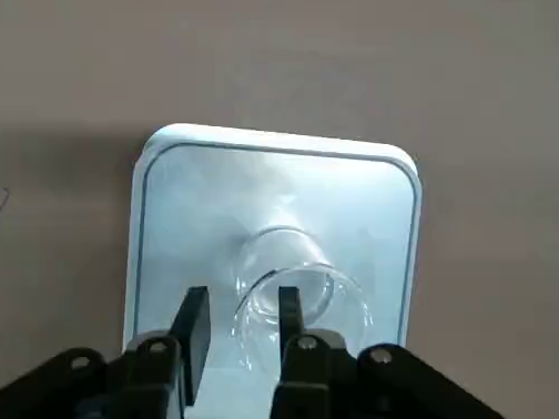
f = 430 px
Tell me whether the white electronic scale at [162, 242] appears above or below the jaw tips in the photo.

Above

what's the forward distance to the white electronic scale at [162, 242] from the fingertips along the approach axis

5.1 cm

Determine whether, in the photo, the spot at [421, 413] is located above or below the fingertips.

Below

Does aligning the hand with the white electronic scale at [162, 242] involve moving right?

No

